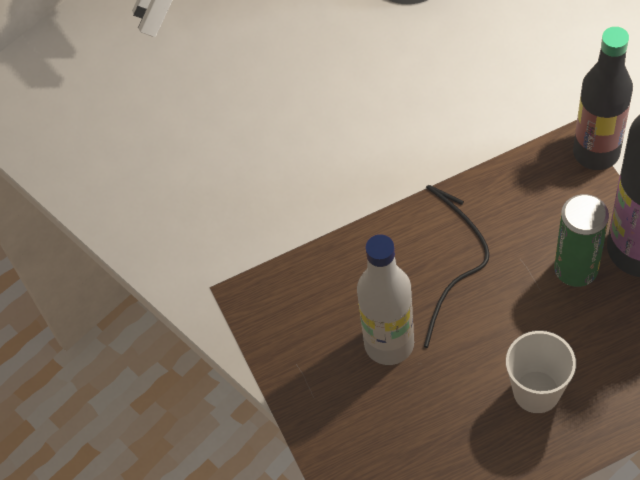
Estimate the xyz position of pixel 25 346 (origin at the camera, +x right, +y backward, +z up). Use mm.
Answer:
(-555, -2517, -201)

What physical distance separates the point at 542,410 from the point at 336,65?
56.7 cm

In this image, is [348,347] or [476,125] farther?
[476,125]

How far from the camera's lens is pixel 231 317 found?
163.3 centimetres

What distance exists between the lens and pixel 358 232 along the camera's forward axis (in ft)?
5.505

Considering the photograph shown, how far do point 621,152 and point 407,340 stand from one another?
395mm

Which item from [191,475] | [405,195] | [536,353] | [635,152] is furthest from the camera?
[191,475]

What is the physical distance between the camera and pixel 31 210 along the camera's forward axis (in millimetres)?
2156

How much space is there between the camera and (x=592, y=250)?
60.43 inches

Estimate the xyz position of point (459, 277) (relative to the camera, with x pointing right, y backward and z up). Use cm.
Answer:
(17.0, -162.7, -4.6)

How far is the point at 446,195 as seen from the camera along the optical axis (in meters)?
1.688

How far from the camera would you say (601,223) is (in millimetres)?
1501

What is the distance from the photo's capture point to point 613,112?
158.5cm

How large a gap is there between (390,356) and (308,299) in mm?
137

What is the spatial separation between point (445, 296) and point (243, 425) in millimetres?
873

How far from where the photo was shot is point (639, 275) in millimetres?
1609

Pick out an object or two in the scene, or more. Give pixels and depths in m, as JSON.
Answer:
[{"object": "can", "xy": [581, 240], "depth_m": 1.513}]

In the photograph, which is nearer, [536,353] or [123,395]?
[536,353]
